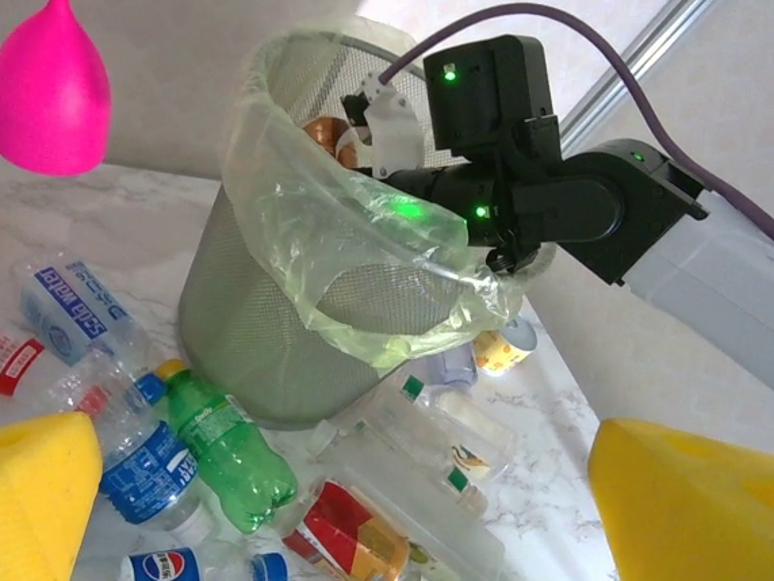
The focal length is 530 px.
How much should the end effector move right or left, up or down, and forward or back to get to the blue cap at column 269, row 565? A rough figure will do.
0.06 m left / 0.30 m down / 0.16 m forward
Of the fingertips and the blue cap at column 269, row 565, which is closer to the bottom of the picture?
the blue cap at column 269, row 565
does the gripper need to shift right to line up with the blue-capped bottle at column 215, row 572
no
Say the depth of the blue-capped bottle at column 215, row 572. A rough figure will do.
0.36 m
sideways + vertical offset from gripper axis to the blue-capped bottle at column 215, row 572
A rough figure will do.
0.09 m left / 0.28 m down
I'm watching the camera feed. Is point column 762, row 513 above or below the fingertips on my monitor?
below
